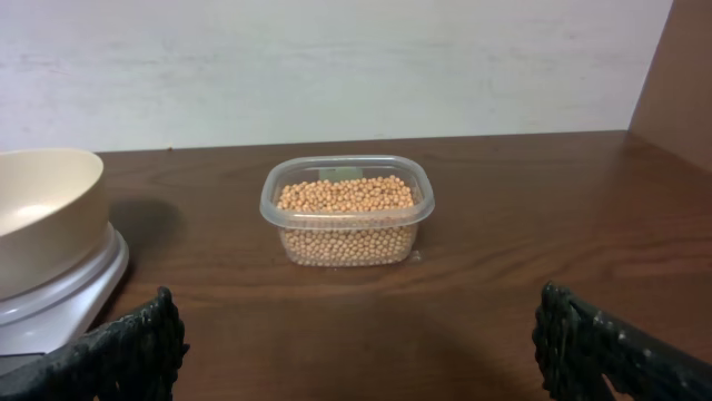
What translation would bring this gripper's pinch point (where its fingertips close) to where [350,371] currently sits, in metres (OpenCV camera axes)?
(-0.001, 0.088, 0.161)

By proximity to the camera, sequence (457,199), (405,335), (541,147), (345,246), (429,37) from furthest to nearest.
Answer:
(541,147)
(429,37)
(457,199)
(345,246)
(405,335)

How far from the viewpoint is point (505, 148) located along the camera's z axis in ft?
1.90

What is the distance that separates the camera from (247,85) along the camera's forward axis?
1.815 feet

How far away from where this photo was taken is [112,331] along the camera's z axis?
0.247 ft

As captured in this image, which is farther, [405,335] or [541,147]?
[541,147]

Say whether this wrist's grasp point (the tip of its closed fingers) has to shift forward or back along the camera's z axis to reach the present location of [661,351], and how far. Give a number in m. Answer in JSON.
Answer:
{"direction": "back", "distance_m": 0.036}

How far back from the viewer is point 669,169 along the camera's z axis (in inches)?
20.07

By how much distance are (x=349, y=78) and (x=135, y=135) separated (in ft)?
1.17

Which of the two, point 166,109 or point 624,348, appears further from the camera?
point 166,109

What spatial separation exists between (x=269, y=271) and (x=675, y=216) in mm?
461

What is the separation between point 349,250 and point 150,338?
0.25m

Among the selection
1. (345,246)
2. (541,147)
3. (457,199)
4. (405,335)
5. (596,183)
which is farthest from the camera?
(541,147)

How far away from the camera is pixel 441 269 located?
13.58 inches

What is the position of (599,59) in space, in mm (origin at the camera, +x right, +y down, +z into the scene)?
(400, -225, 580)

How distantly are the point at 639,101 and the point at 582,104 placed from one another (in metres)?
0.10

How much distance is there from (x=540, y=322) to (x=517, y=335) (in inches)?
8.65

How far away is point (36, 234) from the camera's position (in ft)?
0.81

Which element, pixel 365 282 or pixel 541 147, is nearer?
pixel 365 282

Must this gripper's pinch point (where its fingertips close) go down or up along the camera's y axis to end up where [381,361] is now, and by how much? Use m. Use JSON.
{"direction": "down", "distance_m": 0.084}

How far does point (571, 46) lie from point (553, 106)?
0.10 metres

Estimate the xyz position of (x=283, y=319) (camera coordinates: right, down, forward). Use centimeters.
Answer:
(-5.7, 9.9, 29.7)

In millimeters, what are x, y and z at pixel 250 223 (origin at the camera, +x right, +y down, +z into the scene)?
(-116, 28, 413)

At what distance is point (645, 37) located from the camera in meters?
0.57

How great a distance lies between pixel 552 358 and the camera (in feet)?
0.27

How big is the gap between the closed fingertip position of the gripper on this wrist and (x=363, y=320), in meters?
0.21

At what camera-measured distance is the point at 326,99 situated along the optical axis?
0.57 m
